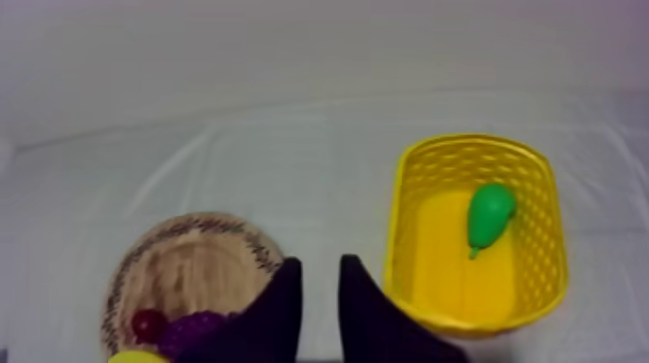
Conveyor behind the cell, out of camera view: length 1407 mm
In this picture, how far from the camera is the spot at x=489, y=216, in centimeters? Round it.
40 cm
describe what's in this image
A wrist-camera view with dark gripper fingers at the bottom, a yellow basket holding a green toy-like fruit or vegetable on the right, and a round patterned plate with red, purple and yellow items on the left, all on a pale surface.
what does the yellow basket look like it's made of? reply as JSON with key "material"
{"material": "plastic"}
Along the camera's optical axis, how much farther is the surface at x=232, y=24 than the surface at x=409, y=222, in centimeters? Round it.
8 cm
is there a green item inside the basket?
Yes, there is.
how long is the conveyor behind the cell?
1407 mm
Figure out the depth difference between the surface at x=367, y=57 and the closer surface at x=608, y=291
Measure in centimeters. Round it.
20 cm
